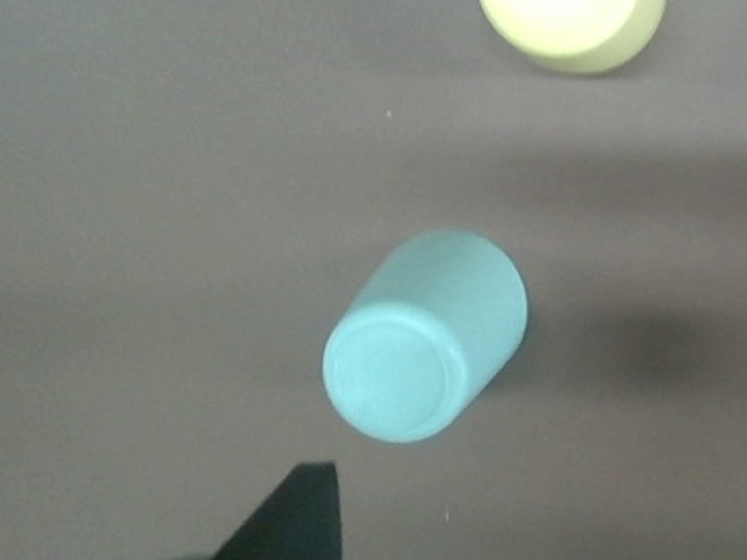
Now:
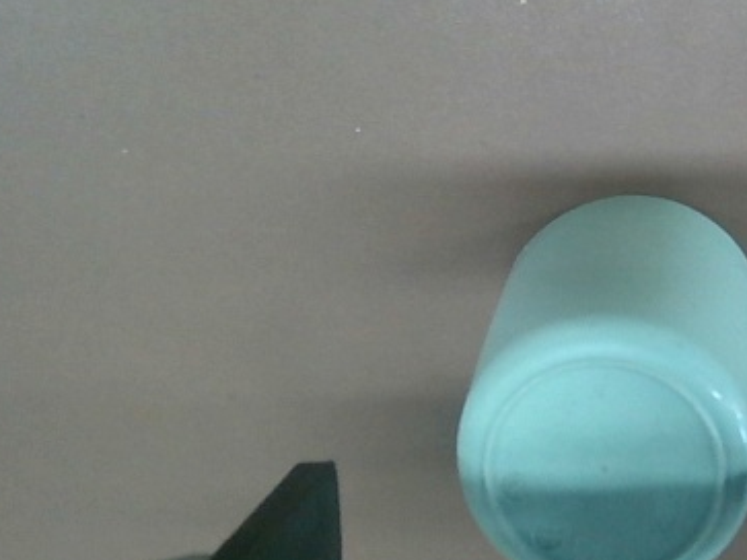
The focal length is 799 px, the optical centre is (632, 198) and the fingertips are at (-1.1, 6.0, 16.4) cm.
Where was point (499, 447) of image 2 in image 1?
[342, 358]
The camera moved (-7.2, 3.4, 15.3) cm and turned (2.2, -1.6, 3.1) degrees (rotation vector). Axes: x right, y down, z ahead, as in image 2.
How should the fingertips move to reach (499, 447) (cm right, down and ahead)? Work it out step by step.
Same point in image 1: (342, 358)
Lens distortion: small
With the camera's turn undone = (342, 358) rotated by (-2.2, 1.6, -3.1) degrees = (374, 403)
Shift in x = 374 − 499 = -125 px
Pixels from centre = 374 − 632 = -258 px
Depth = (focal length × move right − pixels from centre × move ahead) / shift = (799 × (-7.2) − (-258) × 15.3) / (-125) = (-5752.8 − (-3947.4)) / (-125) = -1805.4 / (-125) = 14.4 cm
Right of the camera = (x − centre x) × depth / focal length = (499 − 632) × 14.4 / 799 = -2.4 cm
Down from the camera = (y − centre y) × depth / focal length = (447 − 198) × 14.4 / 799 = 4.5 cm
Offset = (right, down, depth) − fingertips = (-2.4, 4.5, 14.4) − (-1.1, 6.0, 16.4) = (-1.3, -1.5, -2.0) cm
Between the fingers? maybe
